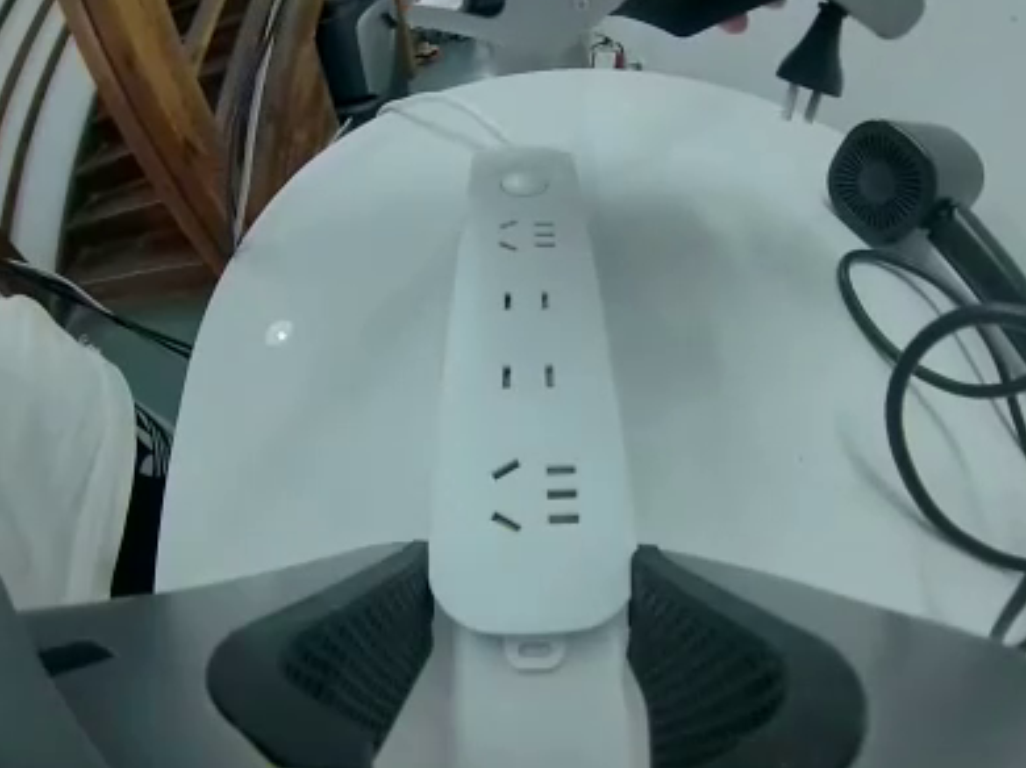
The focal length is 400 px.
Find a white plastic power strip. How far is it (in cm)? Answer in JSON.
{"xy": [530, 543], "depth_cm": 9.5}
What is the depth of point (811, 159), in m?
0.254
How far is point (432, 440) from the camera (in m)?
0.141
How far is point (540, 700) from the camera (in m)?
0.091
